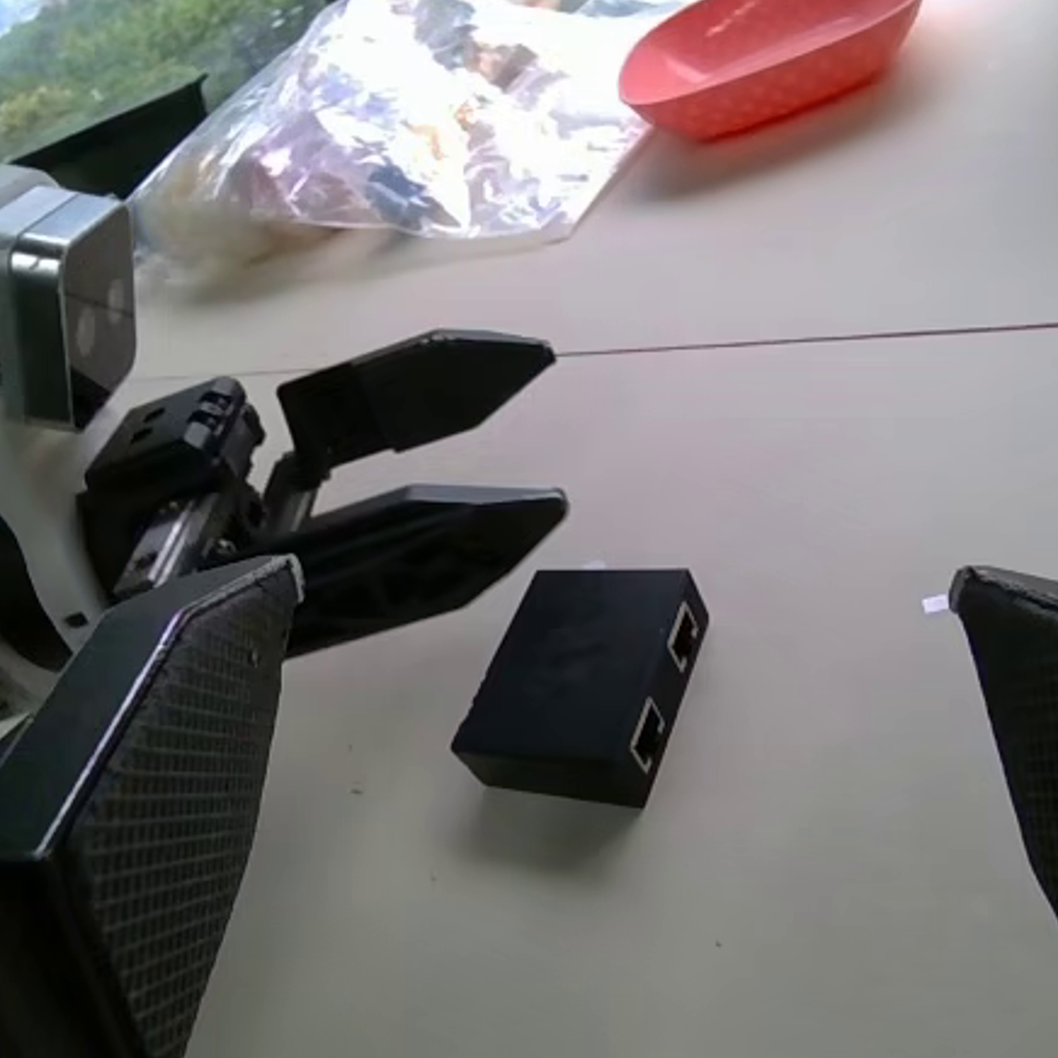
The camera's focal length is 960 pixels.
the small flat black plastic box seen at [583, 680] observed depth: 22 centimetres
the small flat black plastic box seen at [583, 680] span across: 5 centimetres
